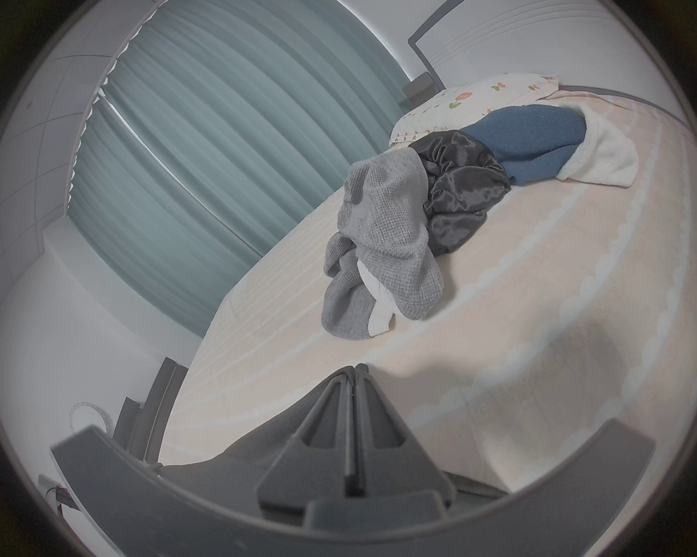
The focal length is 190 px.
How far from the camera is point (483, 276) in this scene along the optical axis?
0.163 metres

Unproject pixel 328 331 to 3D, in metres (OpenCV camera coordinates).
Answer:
(-0.027, 0.071, 0.247)

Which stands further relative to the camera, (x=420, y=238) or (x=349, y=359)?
(x=349, y=359)

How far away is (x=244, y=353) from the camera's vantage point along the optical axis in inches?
16.90

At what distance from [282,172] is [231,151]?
16.84 inches

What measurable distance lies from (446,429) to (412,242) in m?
0.156

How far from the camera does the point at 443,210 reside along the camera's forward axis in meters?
0.204

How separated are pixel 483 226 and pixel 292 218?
1.379 metres

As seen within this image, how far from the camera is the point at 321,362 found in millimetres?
236

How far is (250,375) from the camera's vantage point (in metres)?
0.340

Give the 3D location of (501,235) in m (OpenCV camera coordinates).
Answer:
(0.173, -0.049, 0.173)

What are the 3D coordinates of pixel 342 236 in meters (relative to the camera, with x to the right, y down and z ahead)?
(-0.009, -0.063, 0.273)

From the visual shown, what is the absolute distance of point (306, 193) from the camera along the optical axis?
1289mm

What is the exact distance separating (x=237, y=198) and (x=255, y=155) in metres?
0.355

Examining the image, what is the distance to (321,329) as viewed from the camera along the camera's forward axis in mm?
282

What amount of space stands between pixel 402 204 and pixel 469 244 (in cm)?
9.6

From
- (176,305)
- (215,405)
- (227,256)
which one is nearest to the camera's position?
(215,405)

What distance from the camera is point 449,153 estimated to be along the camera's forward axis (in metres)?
0.204

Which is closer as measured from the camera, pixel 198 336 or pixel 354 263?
pixel 354 263

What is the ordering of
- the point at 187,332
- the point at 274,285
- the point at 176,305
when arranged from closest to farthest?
the point at 274,285 < the point at 176,305 < the point at 187,332

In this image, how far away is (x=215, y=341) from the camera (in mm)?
730

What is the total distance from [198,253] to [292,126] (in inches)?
54.45
